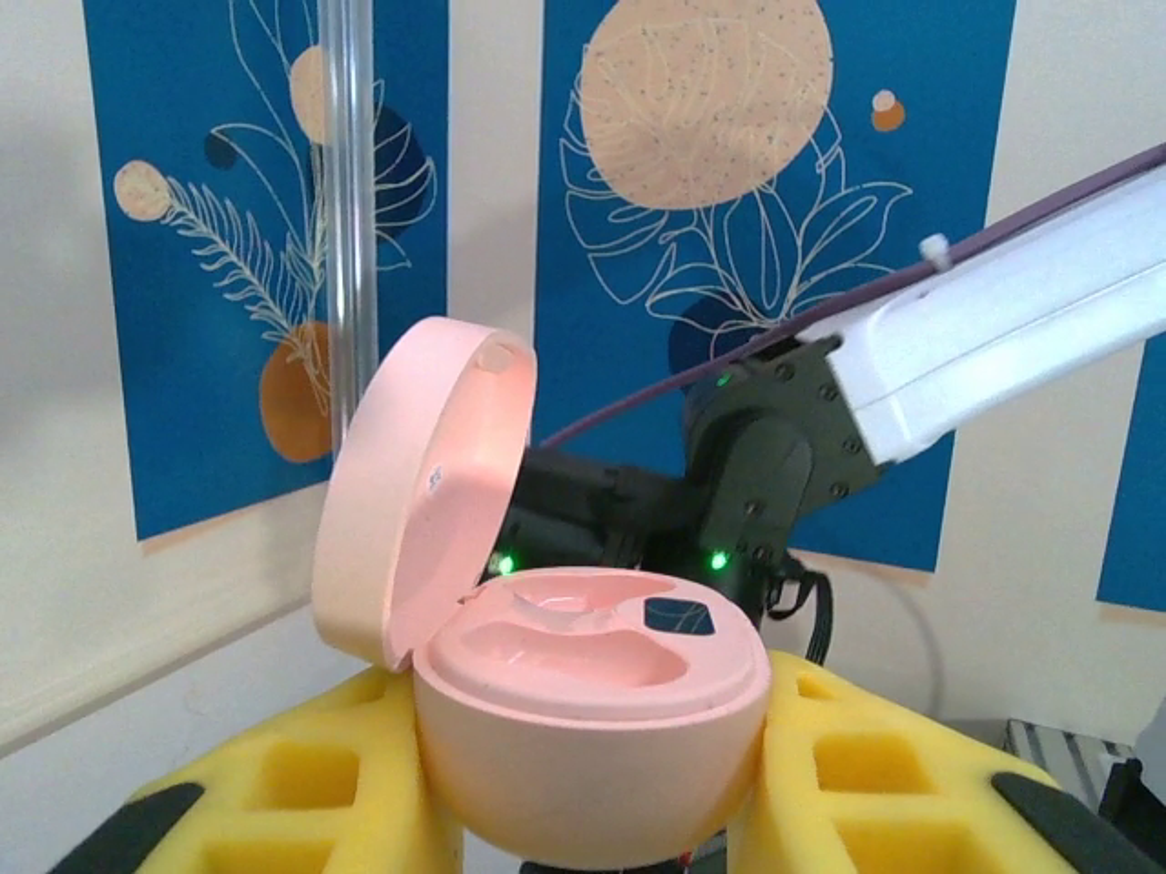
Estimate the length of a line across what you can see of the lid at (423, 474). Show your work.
Actual span ≈ 3.8 cm
Endpoints: (363, 658), (474, 324)
Apparent span = sqrt((474 - 363)^2 + (658 - 324)^2) = 352 px
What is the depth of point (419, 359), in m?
0.076
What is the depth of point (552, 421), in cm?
78.5
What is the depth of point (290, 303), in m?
0.785
